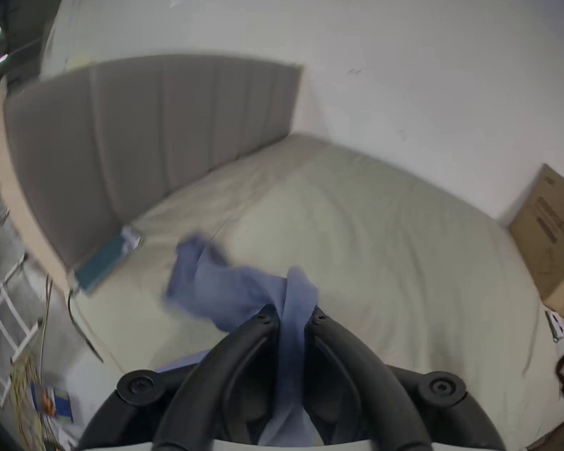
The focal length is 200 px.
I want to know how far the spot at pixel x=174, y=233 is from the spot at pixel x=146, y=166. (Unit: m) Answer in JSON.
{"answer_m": 0.17}
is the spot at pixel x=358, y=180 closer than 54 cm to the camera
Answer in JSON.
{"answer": false}
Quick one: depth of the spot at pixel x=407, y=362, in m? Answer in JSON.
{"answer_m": 0.25}
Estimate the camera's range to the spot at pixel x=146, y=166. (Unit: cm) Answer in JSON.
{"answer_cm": 38}
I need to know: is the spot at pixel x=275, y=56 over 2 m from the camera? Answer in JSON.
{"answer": false}
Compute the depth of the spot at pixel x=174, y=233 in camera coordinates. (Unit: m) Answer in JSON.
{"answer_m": 0.41}
